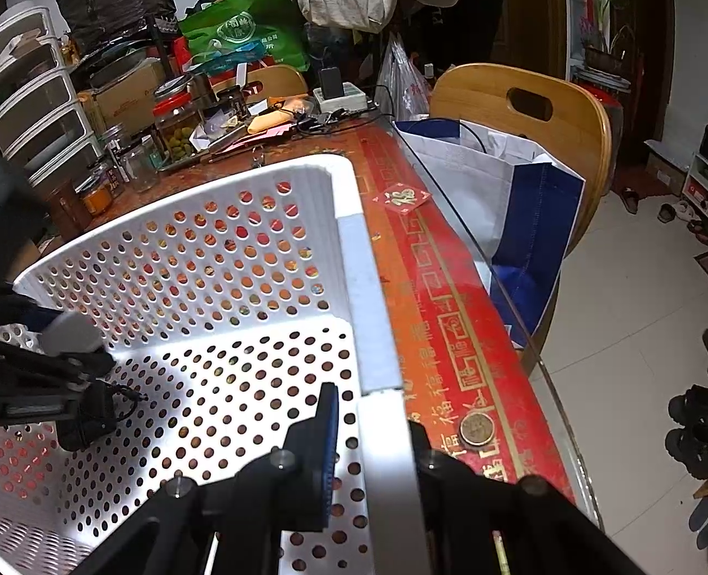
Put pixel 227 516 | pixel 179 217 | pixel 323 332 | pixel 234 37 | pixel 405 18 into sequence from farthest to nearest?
pixel 234 37
pixel 405 18
pixel 323 332
pixel 179 217
pixel 227 516

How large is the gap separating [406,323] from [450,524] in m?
0.188

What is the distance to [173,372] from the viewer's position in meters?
0.234

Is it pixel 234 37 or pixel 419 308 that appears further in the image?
pixel 234 37

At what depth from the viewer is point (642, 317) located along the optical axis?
97.9 centimetres

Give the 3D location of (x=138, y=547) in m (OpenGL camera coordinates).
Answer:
(-0.050, -0.059, -0.048)

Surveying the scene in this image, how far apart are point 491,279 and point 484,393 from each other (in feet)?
0.343

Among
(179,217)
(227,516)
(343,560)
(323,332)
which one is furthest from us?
(323,332)

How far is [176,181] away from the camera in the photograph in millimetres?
564

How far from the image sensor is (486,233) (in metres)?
0.498

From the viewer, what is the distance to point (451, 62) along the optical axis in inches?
29.53

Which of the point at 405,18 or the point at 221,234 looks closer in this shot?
the point at 221,234

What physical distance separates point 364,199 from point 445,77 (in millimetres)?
407

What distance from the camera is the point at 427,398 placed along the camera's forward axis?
7.87 inches

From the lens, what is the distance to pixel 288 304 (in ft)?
0.785

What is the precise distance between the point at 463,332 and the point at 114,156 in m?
0.790

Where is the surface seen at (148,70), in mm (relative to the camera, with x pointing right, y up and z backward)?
(-654, 712, -765)

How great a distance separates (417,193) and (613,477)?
0.979 meters

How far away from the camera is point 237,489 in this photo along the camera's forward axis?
69 mm

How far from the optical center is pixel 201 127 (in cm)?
59.2

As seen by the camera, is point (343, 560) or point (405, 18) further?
point (405, 18)

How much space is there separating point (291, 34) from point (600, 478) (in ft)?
5.516

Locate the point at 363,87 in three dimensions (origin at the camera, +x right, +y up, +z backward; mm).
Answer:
(26, 568, -836)
